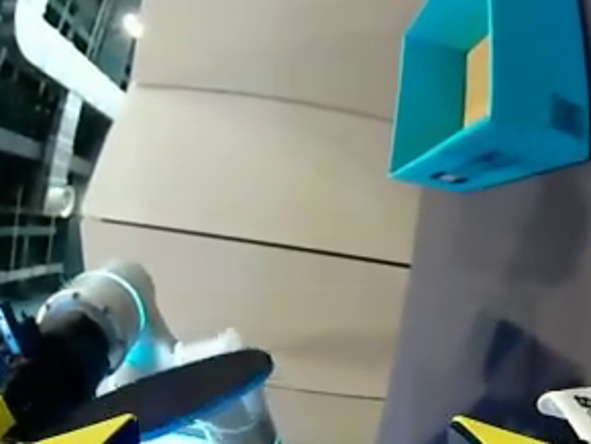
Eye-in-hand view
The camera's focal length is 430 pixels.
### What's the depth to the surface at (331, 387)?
1.923 m

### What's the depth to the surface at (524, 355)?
0.463 m

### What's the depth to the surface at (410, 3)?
1.779 m

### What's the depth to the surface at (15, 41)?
4.226 m

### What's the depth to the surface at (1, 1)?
3.926 m

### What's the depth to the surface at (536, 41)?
0.397 m

